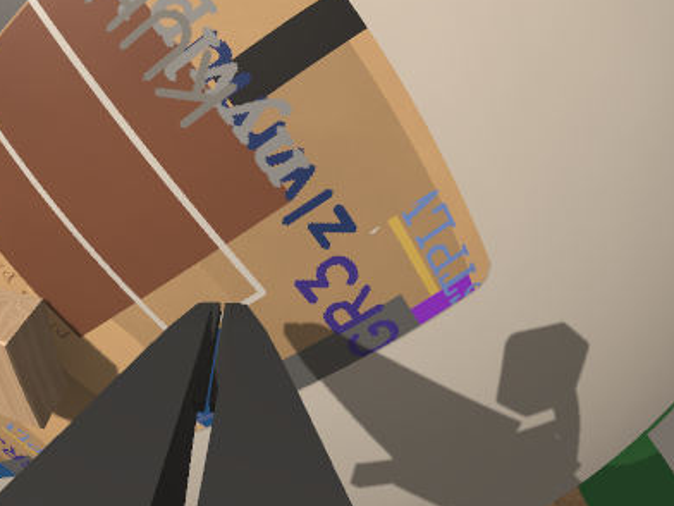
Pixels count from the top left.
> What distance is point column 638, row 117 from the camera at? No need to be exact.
123 mm
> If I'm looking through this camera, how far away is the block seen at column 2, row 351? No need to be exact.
88 mm
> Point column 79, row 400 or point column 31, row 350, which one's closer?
point column 31, row 350
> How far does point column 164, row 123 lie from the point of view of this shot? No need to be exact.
93 mm
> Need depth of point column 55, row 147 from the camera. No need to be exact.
89 mm
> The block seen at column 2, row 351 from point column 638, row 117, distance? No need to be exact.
262 mm
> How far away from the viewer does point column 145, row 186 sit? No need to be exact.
101 mm
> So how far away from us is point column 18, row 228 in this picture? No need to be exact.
98 mm
